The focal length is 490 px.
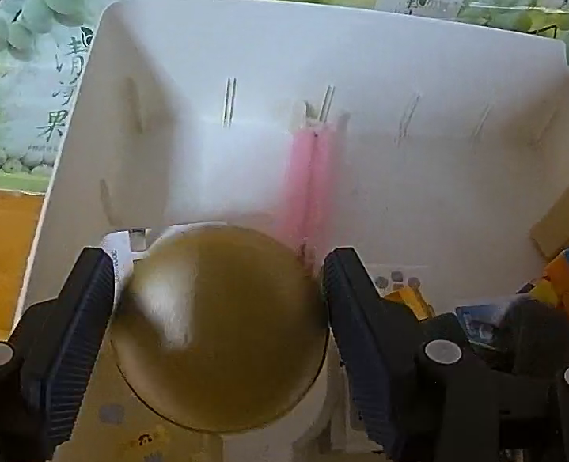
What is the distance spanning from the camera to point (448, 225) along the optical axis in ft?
0.925

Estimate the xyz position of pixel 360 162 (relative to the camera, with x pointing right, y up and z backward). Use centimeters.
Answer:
(4.7, 4.1, -29.5)

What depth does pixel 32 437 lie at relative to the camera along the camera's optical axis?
6.6 cm

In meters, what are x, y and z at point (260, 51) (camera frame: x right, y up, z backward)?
(-0.012, 0.098, -0.252)

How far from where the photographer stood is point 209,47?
24.7 cm

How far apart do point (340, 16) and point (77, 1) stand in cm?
16.1

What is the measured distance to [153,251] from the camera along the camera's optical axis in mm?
110

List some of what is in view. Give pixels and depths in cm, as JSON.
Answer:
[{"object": "white storage bin", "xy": [86, 111], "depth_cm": 18.5}, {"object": "round gold dome", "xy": [221, 325], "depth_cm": 10.6}]

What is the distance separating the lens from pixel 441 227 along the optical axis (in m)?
0.281

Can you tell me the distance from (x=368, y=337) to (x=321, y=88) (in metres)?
0.214

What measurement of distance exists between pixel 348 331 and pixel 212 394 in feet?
0.111

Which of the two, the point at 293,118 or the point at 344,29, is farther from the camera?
the point at 293,118

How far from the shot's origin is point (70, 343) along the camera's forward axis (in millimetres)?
85

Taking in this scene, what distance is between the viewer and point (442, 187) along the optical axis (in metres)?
0.296

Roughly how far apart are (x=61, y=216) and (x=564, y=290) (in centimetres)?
22.9

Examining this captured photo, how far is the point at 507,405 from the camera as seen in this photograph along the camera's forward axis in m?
0.077

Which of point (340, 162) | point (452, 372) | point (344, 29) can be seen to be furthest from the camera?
point (340, 162)

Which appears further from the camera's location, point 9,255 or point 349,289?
point 9,255
